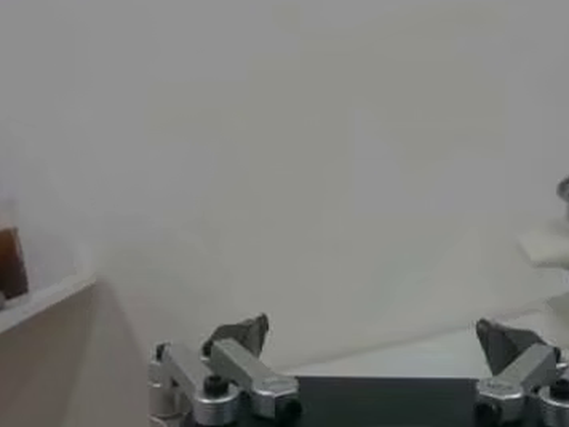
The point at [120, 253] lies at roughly 752 mm from the camera.
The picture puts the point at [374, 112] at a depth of 664 mm.
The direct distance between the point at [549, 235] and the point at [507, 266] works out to 343 mm.
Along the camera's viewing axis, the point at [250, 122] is 693 mm out.
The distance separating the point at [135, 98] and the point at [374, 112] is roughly 314 mm.
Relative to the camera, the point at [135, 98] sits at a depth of 716 mm.
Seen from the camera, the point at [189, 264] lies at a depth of 736 mm.
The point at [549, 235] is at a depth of 342 mm.
